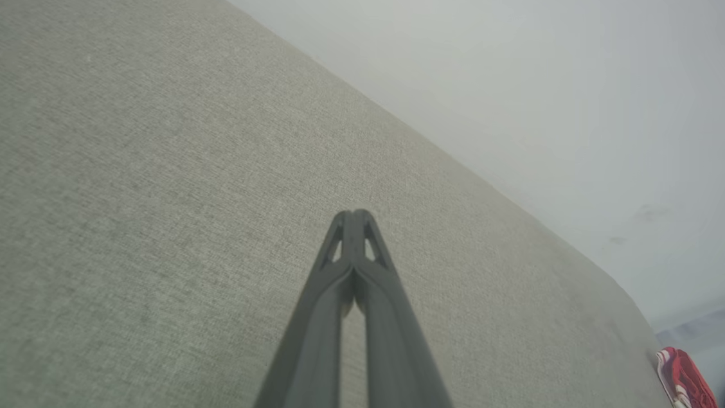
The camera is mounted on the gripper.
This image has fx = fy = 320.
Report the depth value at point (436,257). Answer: 28.3 cm
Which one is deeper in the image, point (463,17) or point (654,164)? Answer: Point (654,164)
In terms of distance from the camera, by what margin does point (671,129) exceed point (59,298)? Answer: 45.4 cm
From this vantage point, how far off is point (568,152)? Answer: 65.1 cm
